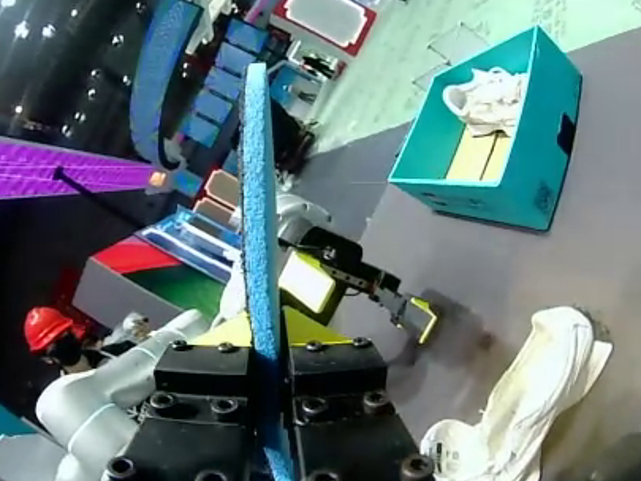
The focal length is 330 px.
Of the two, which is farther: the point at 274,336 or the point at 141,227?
the point at 141,227

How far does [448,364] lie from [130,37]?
8698 mm

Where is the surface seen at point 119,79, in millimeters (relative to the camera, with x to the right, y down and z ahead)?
(-4916, -3882, 6485)

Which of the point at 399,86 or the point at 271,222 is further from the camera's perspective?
the point at 399,86

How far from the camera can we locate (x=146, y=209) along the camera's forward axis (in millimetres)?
7569

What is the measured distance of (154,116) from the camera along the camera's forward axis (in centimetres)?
708.5

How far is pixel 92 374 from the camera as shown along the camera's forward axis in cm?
43.8

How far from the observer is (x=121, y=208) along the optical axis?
724.1 centimetres

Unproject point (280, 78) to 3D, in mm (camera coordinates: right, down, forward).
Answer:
(-880, -3866, 7313)

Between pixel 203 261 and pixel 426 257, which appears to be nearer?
pixel 426 257

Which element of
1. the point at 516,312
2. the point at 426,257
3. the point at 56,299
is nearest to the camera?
the point at 516,312

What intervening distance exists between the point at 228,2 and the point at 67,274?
7.84 m

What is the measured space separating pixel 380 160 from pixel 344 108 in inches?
121.38

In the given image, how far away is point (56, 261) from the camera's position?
19.099 feet

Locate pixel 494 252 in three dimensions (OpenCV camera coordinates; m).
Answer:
(0.306, 0.031, 0.534)

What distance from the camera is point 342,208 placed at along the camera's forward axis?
408.0cm

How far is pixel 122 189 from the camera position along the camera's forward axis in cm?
752.5

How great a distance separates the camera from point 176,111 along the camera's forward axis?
23.938 feet

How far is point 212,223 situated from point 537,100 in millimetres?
7693

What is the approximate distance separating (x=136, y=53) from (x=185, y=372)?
9.09 m

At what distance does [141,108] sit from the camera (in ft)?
22.79

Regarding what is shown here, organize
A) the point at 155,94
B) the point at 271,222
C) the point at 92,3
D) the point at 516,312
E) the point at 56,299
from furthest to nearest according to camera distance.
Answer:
1. the point at 155,94
2. the point at 56,299
3. the point at 92,3
4. the point at 516,312
5. the point at 271,222

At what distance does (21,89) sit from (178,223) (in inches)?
183.44
